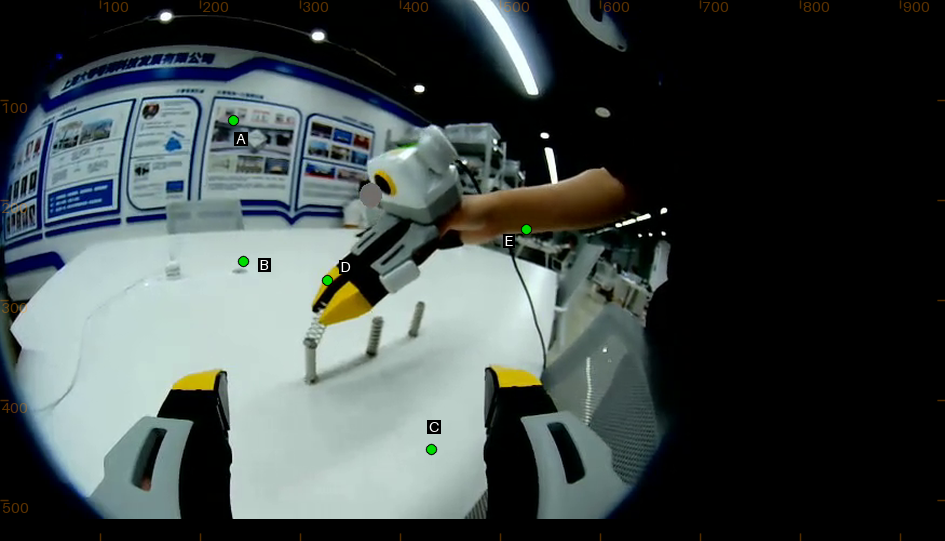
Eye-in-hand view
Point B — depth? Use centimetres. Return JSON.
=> {"value_cm": 59.4}
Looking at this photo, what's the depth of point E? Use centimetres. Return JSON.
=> {"value_cm": 19.2}
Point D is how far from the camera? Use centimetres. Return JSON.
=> {"value_cm": 22.5}
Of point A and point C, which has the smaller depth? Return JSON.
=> {"value": "point C"}
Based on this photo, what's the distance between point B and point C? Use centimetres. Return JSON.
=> {"value_cm": 61.1}
